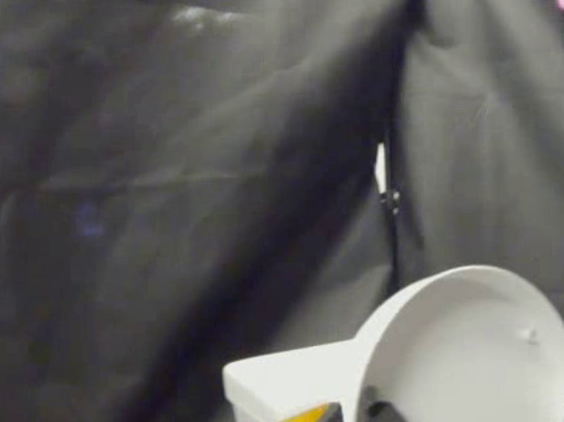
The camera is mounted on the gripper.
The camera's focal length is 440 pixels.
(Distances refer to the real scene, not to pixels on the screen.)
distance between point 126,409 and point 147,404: 30 mm
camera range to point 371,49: 706 mm
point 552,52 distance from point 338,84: 365 mm
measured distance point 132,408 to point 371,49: 707 mm
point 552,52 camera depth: 584 mm
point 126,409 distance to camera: 443 mm
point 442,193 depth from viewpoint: 687 mm
